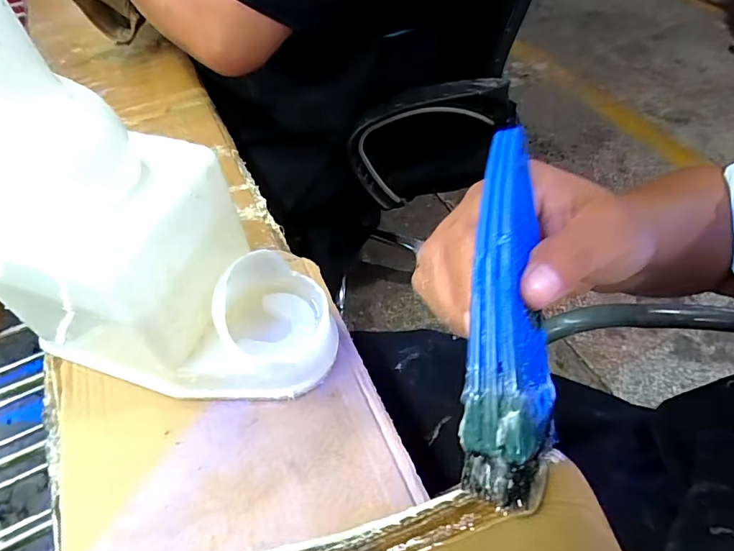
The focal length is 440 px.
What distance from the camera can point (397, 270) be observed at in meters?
1.333

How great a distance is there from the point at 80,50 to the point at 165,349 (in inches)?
26.81

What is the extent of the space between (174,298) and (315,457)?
0.513ft

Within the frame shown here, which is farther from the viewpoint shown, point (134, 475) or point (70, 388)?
point (70, 388)

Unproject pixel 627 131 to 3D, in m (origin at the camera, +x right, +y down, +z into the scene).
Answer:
(1.067, -0.592, 1.842)

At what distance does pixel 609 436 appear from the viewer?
440 millimetres

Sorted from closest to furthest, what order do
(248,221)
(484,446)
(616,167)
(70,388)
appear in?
(484,446)
(70,388)
(248,221)
(616,167)

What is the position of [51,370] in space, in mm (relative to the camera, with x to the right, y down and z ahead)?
(-275, 83, 382)

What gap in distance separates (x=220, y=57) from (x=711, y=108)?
2303 millimetres

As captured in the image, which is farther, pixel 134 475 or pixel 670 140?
pixel 670 140

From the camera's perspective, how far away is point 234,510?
0.313m

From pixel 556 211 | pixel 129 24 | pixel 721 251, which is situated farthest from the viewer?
pixel 129 24

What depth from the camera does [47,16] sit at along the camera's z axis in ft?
2.657

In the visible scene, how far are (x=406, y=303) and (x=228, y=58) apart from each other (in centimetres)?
86.2

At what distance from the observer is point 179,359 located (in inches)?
12.90

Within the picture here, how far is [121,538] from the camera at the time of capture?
0.302 m

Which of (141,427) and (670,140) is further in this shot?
(670,140)

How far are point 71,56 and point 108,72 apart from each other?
93 millimetres

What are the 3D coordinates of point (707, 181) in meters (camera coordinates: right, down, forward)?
(0.251, -0.069, 0.334)

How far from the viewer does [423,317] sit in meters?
1.236

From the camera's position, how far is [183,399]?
35.8 centimetres

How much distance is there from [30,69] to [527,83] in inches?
87.58

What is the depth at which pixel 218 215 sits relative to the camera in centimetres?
33.2
